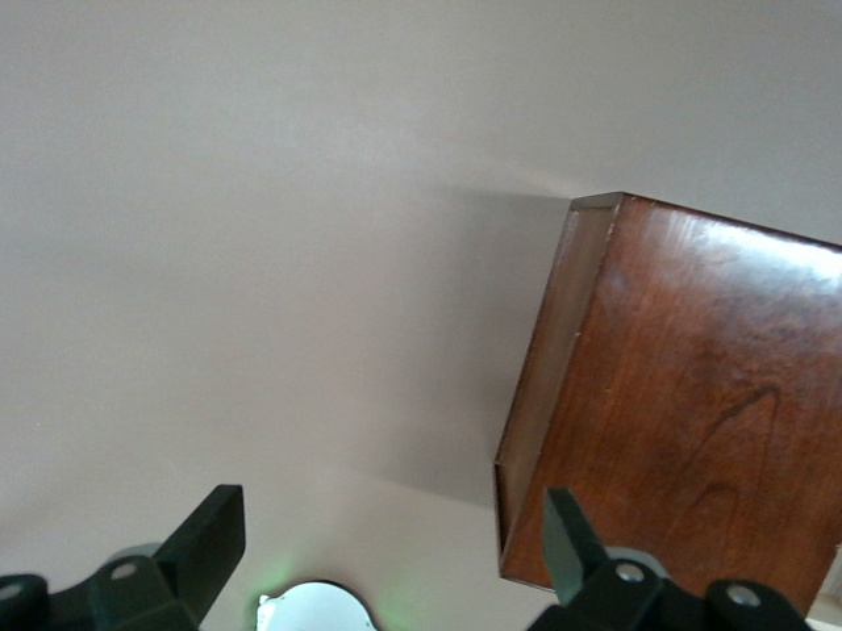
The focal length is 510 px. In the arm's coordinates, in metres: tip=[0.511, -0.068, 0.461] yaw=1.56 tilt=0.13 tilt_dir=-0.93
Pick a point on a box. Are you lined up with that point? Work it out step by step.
Box: pixel (683, 406)
Spot straight below the gripper: (455, 308)
Error right in the image ≈ 0.191 m
Error up in the image ≈ -0.050 m
Image right, in the arm's axes = (cos(yaw), sin(yaw)) = (cos(1.56), sin(1.56)) = (0.011, 1.000)
Image up, in the arm's axes = (-sin(yaw), cos(yaw)) = (-1.000, 0.011)
Move = error right · image right + error up · image up = 0.191 · (0.011, 1.000) + (-0.050) · (-1.000, 0.011) = (0.052, 0.190) m
Goal = tip + move = (0.511, -0.068) + (0.052, 0.190) = (0.563, 0.122) m
Distance to move = √(0.052² + 0.190²) = 0.197 m
Lined up (within 0.02 m)? 0.197 ≥ 0.02, so no
